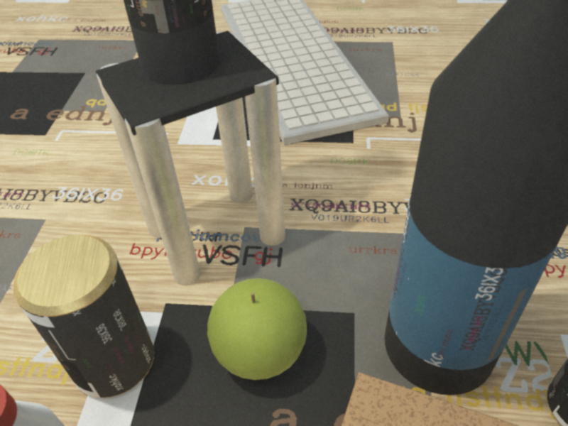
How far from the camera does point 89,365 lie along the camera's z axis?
36.8 centimetres

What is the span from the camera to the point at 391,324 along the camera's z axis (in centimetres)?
40.0

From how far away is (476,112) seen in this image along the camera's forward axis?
0.239 metres

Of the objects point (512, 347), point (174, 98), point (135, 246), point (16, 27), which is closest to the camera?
point (174, 98)

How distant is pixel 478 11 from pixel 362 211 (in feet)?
1.573

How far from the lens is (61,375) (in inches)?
16.66

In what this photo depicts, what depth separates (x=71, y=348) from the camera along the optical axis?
35.1 centimetres

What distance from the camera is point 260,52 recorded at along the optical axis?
0.730 metres

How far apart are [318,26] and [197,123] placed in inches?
10.15

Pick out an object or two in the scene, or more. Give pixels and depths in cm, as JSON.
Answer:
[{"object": "can", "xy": [86, 314], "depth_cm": 33.1}, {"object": "keyboard", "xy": [304, 69], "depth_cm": 70.0}]

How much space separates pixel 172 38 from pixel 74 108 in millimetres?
377

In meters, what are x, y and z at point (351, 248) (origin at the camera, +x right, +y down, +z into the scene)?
(0.064, 0.033, 0.503)

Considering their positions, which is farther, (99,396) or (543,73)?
(99,396)

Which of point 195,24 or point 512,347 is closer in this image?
point 195,24

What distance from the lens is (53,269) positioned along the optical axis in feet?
1.123

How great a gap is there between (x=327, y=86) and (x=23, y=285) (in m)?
0.447

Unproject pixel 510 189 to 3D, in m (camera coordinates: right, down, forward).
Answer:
(0.106, -0.011, 0.248)

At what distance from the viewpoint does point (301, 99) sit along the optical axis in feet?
2.126
